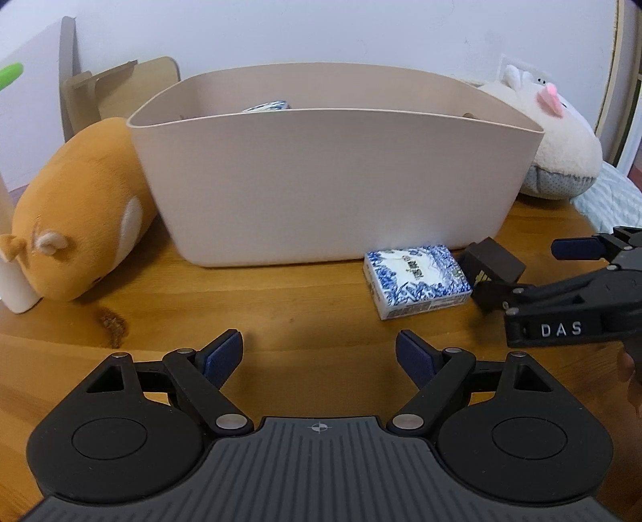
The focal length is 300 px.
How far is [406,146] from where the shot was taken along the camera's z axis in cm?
14.6

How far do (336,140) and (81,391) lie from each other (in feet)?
0.484

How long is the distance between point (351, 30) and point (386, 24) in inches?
2.37

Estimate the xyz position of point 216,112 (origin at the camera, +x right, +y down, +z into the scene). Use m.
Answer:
(-0.114, -0.165, 0.283)

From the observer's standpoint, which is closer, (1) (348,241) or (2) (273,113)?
(2) (273,113)

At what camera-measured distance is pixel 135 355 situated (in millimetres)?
159

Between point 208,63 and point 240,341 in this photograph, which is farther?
point 208,63

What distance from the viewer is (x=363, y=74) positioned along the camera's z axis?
28.4cm

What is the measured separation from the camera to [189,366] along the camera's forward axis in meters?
0.086

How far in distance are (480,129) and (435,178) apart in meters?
0.041

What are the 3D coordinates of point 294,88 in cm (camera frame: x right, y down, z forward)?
(-2.9, -19.0, 28.7)

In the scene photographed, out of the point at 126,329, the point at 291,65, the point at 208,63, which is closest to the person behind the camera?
the point at 126,329

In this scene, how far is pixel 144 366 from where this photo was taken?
0.280ft

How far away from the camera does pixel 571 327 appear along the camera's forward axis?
102 mm

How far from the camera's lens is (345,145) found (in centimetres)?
14.2

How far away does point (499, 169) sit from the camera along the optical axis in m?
0.165

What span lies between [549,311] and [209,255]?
20.7cm
